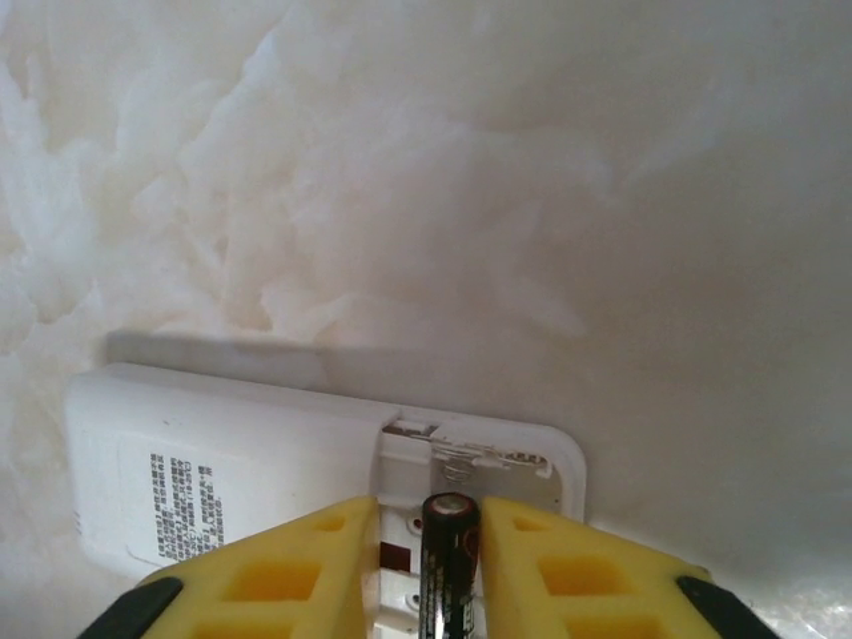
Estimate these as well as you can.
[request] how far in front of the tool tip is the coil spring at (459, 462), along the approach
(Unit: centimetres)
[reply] approx. 0.6 centimeters
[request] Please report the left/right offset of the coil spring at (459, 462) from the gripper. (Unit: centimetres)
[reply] right by 0.5 centimeters
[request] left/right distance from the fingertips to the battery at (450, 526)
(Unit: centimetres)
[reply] right by 0.3 centimeters
